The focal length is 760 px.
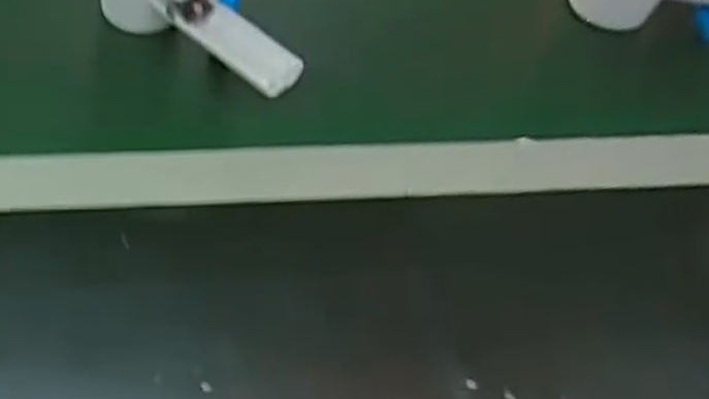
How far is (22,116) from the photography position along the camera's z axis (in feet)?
2.423

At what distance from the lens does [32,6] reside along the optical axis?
751mm

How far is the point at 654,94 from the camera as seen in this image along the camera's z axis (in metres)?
0.664

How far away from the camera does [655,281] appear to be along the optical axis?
18.23 inches

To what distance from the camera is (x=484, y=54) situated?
2.458 feet

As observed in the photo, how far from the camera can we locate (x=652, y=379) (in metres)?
0.436

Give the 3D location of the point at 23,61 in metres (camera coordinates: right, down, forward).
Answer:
(-0.341, -0.146, 0.743)

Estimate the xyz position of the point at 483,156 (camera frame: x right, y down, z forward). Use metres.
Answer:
(0.075, -0.026, 0.515)

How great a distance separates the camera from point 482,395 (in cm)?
40.8

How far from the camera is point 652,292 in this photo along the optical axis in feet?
1.507

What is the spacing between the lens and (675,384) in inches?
17.33

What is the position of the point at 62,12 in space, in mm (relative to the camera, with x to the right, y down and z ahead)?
(-305, -198, 765)

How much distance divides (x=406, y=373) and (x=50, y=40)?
0.552m
